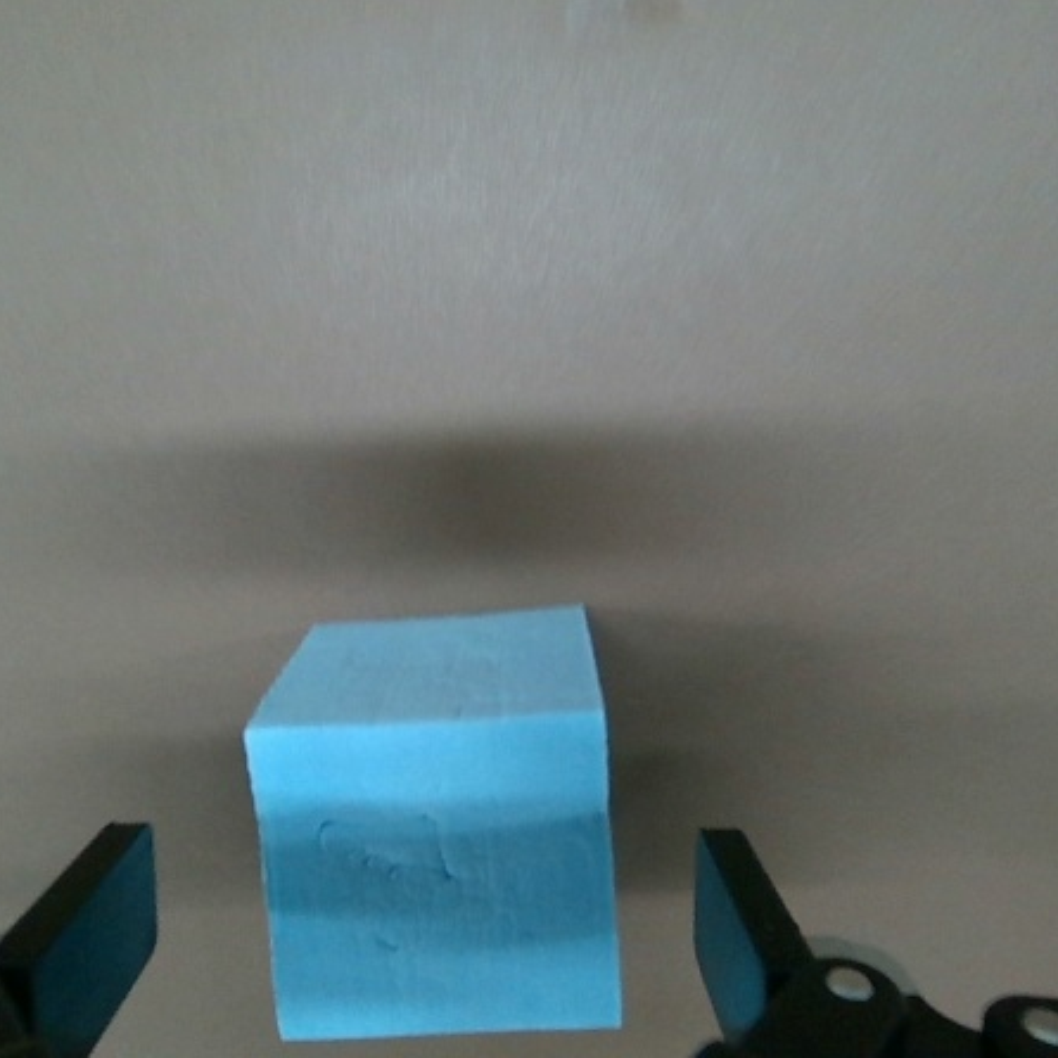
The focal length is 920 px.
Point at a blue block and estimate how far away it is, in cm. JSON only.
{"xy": [437, 871], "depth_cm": 14.8}
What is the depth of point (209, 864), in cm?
22.5
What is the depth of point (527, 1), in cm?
18.3
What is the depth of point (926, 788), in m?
0.213
